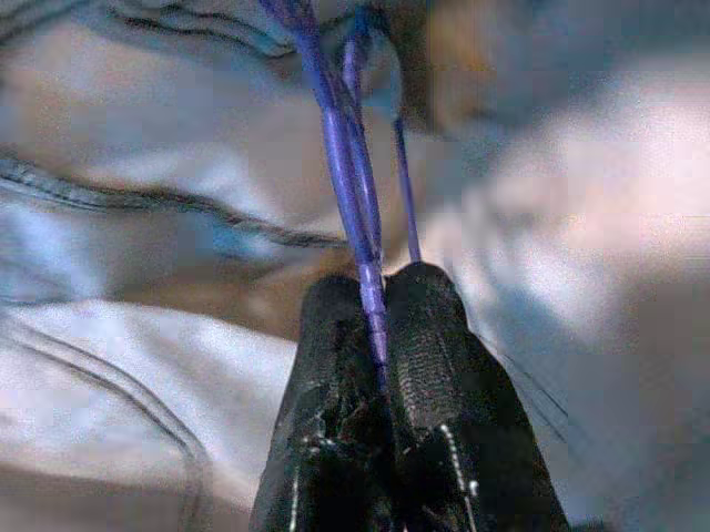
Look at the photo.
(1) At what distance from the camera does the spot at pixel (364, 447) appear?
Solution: 2.4 inches
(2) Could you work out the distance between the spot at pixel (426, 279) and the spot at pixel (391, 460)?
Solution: 1.3 inches
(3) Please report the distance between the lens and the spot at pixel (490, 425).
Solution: 2.4 inches
